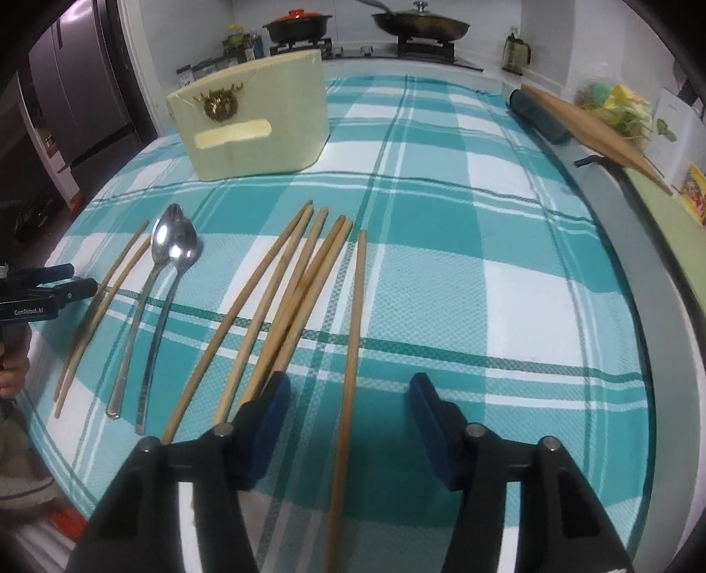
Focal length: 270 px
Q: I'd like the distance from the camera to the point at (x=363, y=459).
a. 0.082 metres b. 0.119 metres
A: b.
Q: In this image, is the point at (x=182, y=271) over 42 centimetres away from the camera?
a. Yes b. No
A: b.
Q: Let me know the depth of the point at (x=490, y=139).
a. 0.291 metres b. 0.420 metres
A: a.
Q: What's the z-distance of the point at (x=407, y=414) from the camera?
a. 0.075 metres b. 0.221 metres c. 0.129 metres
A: c.
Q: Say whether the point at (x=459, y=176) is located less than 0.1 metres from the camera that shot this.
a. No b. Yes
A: a.
